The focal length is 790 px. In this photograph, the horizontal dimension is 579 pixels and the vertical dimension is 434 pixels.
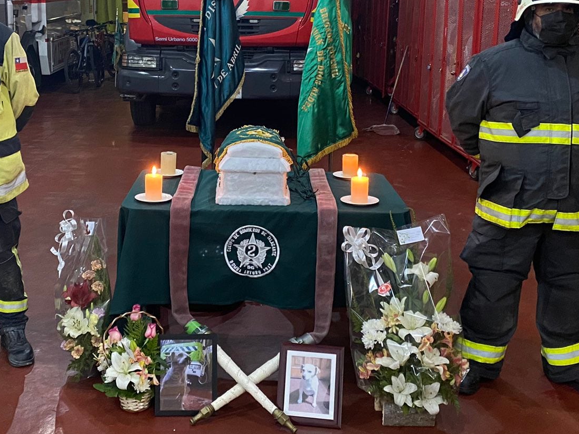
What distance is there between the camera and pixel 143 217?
11.1ft

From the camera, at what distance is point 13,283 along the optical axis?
364 cm

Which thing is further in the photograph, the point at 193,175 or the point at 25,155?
the point at 25,155

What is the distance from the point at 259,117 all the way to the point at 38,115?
9.54ft

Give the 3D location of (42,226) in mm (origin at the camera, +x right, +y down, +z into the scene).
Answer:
(-1748, 67, 5526)

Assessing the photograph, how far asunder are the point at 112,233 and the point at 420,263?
2754 mm

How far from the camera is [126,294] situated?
3450mm

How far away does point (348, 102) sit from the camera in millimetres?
4514

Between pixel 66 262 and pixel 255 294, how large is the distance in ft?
2.74

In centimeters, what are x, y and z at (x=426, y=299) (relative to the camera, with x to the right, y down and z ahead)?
(55, 33, 327)

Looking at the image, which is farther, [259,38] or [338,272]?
[259,38]

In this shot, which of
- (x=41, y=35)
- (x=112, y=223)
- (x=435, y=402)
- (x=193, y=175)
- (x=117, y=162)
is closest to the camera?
(x=435, y=402)

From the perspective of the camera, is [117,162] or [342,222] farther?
[117,162]

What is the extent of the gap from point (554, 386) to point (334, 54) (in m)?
2.08

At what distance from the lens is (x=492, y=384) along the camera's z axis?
3.57 m

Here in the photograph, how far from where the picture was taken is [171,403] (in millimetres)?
3239

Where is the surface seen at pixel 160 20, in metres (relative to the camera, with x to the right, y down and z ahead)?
(-1.35, -2.06, 8.09)

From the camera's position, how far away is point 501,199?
3210 millimetres

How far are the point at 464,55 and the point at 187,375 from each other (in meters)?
4.97

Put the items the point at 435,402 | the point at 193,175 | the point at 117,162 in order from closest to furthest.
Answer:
the point at 435,402 → the point at 193,175 → the point at 117,162

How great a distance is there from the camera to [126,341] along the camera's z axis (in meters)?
3.22

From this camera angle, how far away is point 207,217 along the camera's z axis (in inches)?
133

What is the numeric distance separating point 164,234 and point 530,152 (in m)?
1.53
